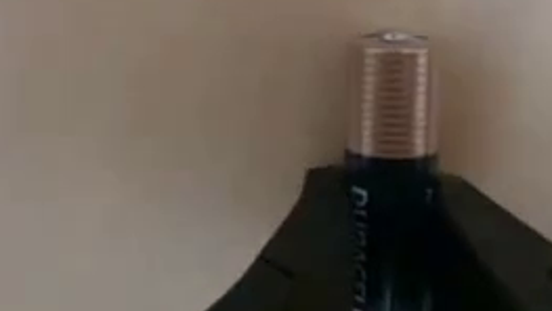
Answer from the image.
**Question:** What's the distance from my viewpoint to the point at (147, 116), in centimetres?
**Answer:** The depth is 10.9 cm.

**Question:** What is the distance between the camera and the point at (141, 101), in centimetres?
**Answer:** Approximately 10.8 cm.

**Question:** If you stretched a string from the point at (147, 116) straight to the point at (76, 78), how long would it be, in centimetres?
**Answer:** ~1.2 cm

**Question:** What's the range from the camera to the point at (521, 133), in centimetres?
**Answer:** The camera is 10.8 cm from the point at (521, 133).

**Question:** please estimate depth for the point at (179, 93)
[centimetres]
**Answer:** I'd estimate 10.7 cm.

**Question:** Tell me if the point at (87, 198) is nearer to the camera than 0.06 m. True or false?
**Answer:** False.

